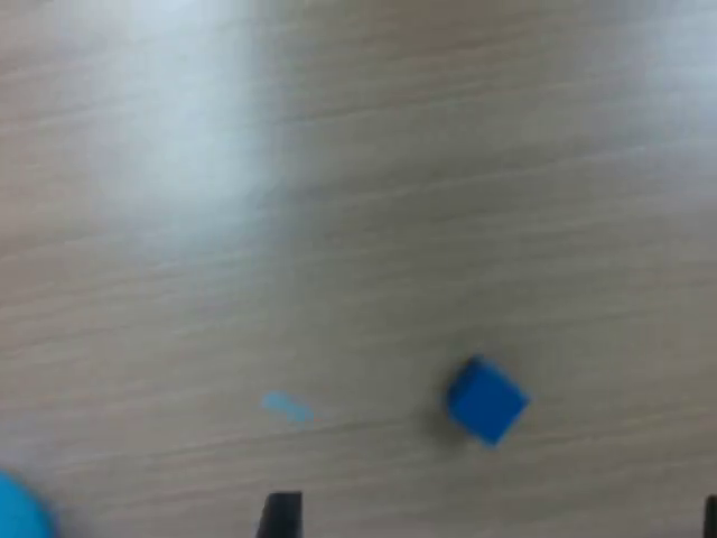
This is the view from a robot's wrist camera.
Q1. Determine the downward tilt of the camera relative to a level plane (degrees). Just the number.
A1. 87

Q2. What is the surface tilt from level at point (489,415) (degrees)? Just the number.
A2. 7

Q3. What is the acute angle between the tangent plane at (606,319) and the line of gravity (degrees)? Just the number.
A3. 90

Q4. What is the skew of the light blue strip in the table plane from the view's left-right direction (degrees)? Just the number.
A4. 25

